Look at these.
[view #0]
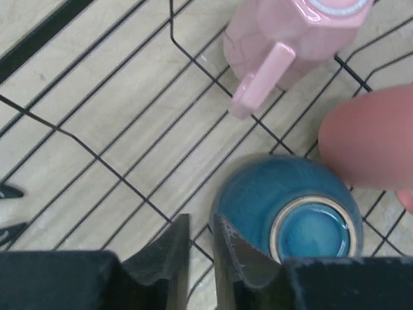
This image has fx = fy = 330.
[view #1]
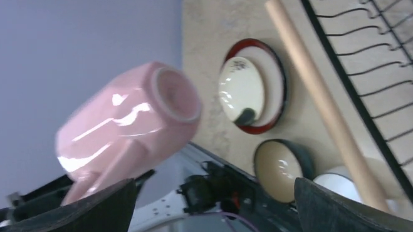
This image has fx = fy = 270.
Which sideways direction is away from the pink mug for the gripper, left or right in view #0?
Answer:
left
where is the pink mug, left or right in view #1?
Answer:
left
